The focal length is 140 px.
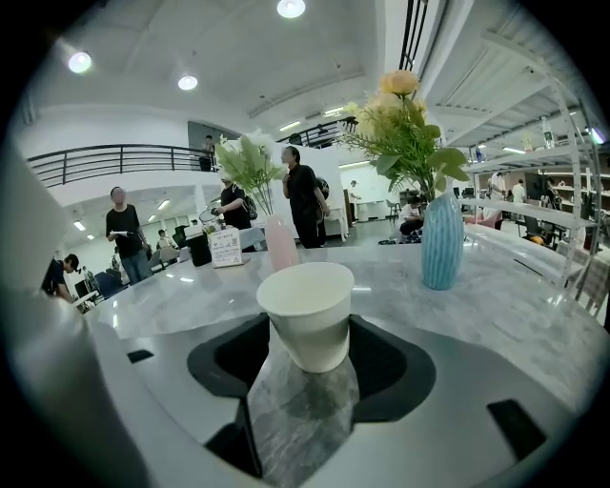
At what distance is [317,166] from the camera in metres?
3.33

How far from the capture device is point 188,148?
3163mm

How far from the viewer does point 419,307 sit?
13.9cm

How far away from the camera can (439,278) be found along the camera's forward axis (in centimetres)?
14.8

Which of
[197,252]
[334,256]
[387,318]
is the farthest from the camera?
[197,252]

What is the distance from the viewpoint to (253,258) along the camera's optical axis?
45.7cm

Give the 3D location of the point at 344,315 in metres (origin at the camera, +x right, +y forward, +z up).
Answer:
(0.022, 0.082, -0.043)

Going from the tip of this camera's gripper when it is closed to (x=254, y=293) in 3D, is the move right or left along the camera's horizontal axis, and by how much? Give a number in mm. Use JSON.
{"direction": "left", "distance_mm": 91}

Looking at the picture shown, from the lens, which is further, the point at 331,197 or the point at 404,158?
the point at 331,197

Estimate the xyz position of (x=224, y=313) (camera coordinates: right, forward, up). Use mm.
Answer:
(-133, 197, -105)

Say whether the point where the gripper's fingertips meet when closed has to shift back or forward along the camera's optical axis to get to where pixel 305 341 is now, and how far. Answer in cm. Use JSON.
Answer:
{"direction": "back", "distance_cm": 2.5}

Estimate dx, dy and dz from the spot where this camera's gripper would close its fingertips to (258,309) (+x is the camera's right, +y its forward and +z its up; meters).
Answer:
(-0.067, 0.092, -0.041)

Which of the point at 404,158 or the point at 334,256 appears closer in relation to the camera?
the point at 404,158

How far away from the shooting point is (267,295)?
94 millimetres

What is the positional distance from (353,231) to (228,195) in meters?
3.34

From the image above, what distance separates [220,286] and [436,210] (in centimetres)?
41.0

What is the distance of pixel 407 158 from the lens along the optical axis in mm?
140

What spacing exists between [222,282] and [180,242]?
3.62 m

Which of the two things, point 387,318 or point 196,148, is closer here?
point 387,318

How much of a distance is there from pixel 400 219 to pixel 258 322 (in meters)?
3.13

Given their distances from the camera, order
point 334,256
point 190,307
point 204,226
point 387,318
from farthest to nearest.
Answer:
1. point 204,226
2. point 334,256
3. point 190,307
4. point 387,318

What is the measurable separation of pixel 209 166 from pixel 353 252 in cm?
565.8

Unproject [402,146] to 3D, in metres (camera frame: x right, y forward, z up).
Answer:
(0.116, 0.138, 0.124)

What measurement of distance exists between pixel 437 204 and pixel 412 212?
2.88m

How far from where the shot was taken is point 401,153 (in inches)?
5.57

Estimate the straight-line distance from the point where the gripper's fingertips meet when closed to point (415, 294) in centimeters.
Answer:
15.8

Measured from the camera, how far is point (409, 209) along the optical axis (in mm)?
2347
